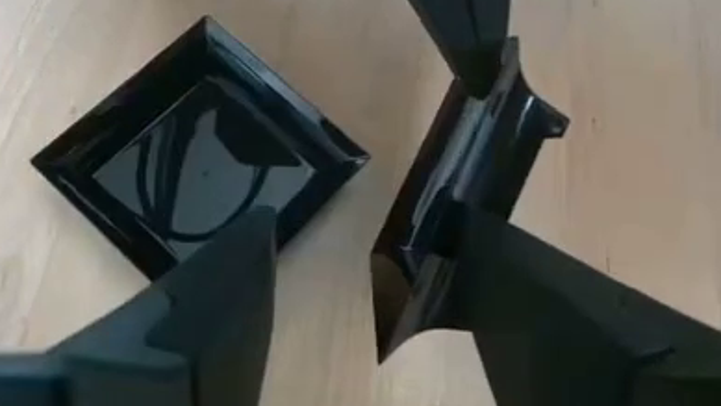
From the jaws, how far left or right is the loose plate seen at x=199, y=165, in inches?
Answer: 1.6 left
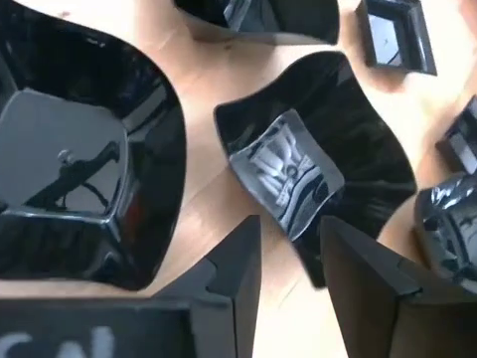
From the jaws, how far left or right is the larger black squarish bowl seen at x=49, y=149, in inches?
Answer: 3.5 left
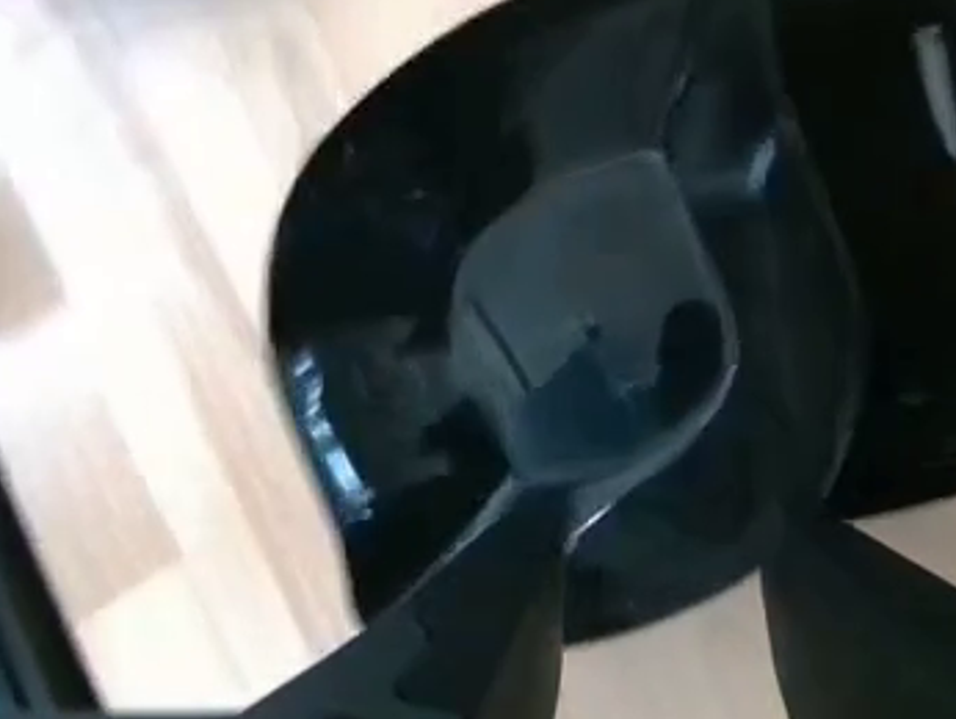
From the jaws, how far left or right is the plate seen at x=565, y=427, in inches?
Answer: 0.5 left
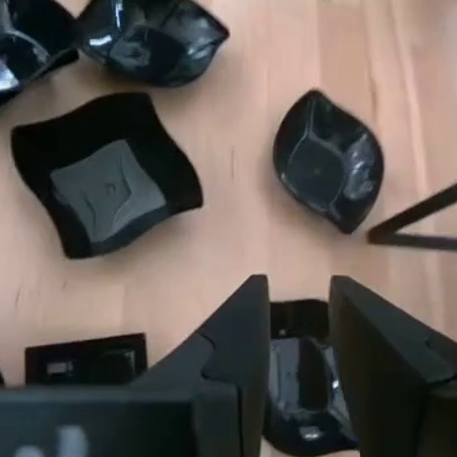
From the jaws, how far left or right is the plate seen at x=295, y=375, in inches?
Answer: 0.7 right
